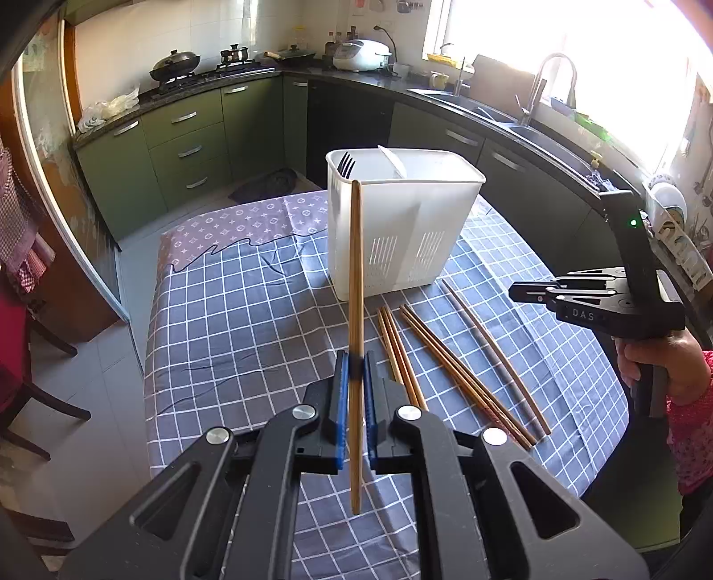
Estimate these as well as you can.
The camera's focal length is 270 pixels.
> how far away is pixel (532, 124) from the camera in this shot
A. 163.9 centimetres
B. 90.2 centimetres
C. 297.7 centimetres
B
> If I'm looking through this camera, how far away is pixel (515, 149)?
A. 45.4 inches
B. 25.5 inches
B
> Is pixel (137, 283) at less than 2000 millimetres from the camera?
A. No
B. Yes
B
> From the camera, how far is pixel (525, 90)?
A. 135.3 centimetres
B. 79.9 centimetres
B
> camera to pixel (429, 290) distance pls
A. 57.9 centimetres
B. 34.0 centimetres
B
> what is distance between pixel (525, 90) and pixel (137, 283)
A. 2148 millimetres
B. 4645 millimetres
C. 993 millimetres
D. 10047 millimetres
A
